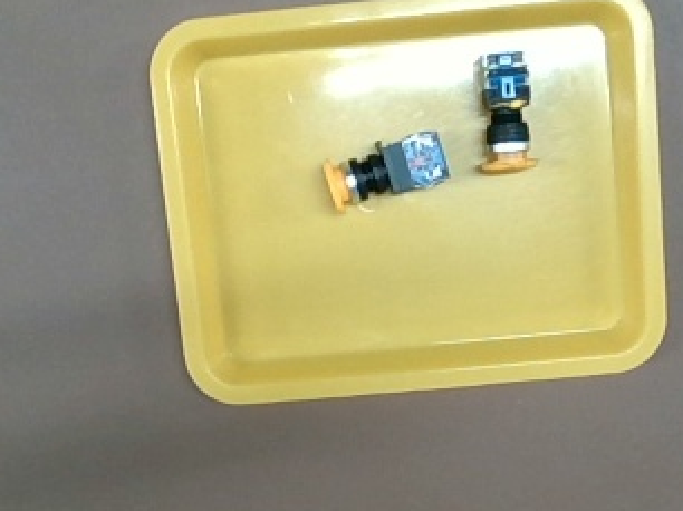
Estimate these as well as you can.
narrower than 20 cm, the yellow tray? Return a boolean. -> False
